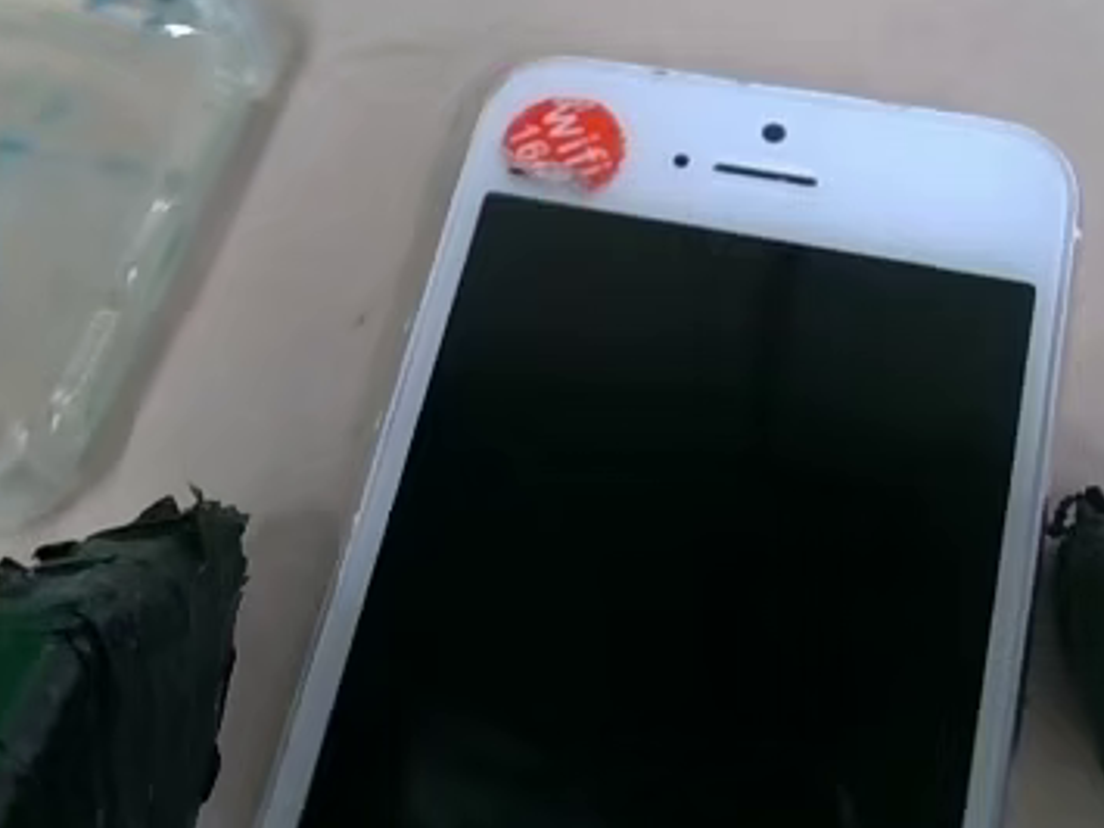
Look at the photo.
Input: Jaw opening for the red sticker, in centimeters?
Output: 1.1cm.
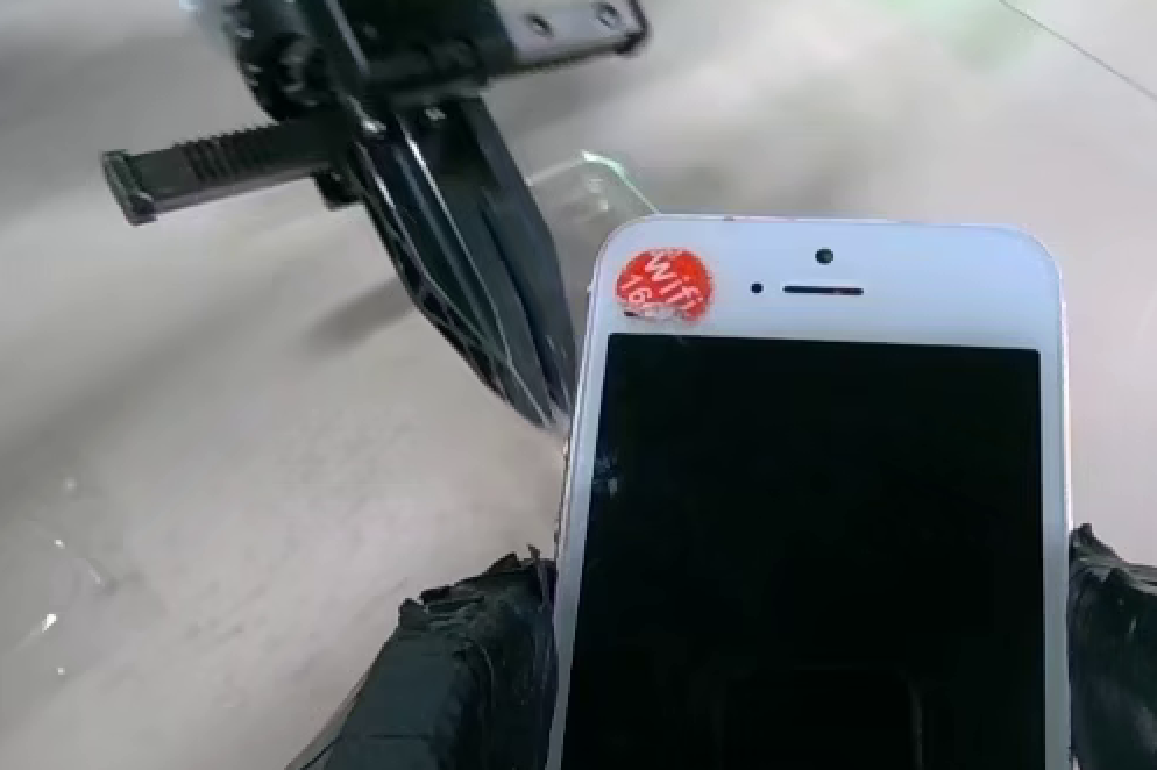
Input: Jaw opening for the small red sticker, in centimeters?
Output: 1.1cm.
